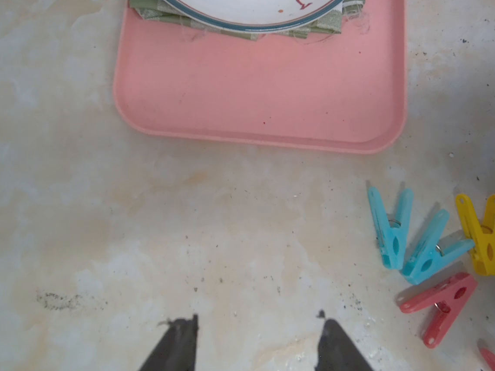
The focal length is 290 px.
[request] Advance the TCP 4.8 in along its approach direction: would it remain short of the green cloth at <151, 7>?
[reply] yes
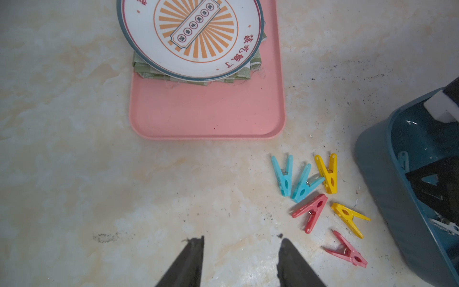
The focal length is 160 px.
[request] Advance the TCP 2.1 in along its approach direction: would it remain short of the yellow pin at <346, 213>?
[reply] yes
